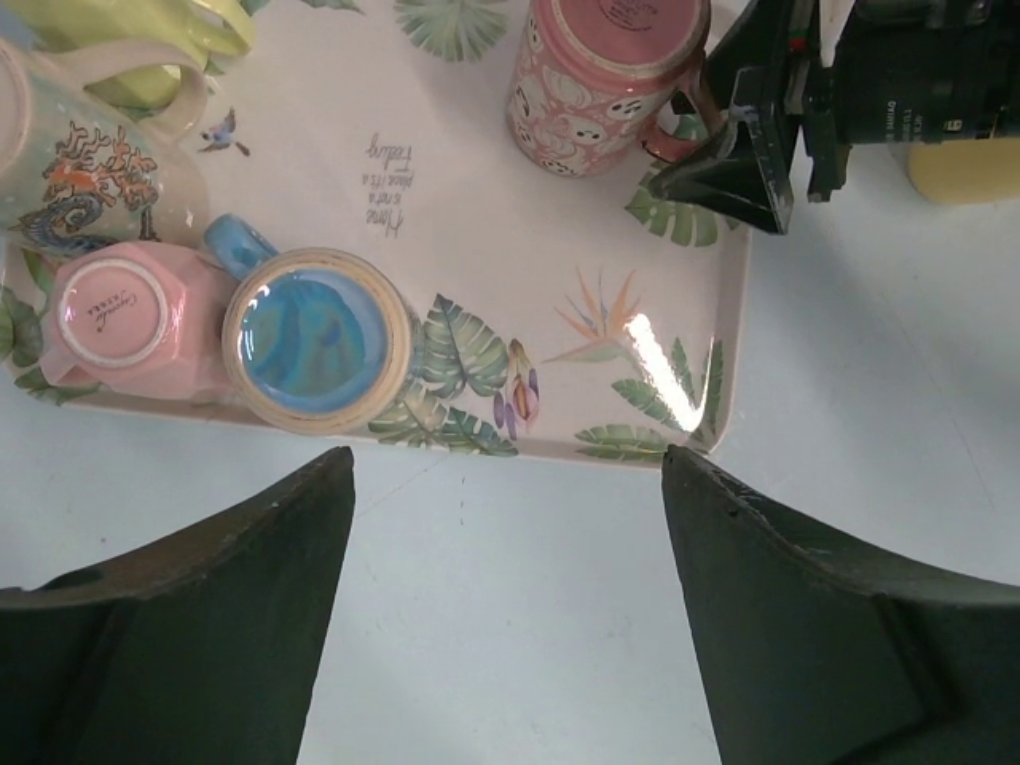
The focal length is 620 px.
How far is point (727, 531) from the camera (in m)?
0.104
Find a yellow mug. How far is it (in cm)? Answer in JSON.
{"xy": [66, 24], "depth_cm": 29.9}
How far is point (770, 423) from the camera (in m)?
0.417
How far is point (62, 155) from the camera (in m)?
0.261
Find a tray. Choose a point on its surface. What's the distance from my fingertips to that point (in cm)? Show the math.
Where the fingertips would meet: at (508, 461), depth ~ 14.9 cm
Tray: at (608, 287), depth ~ 40.3 cm
Forward = object depth - fingertip depth = 40.3 - 14.9 = 25.4 cm
Right of the fingertips ~ 6.1 cm
Down from the fingertips ~ -8.2 cm
Total distance = sqrt(forward**2 + right**2 + down**2) = sqrt(25.4**2 + 6.1**2 + (-8.2)**2) = 27.4 cm
